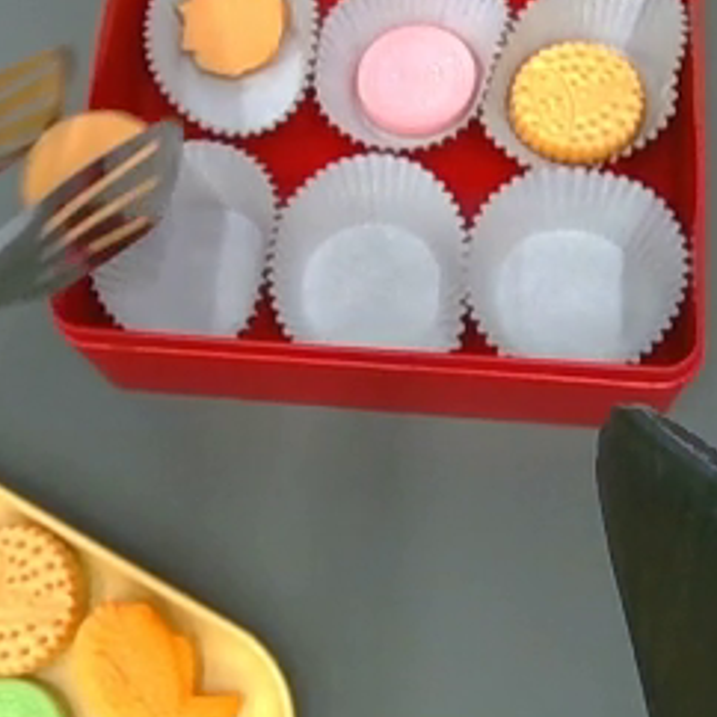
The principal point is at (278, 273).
Give the position of the round orange cookie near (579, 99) in the camera frame (x right, y down, z forward), in centimeters.
Answer: [10.6, -6.2, 41.0]
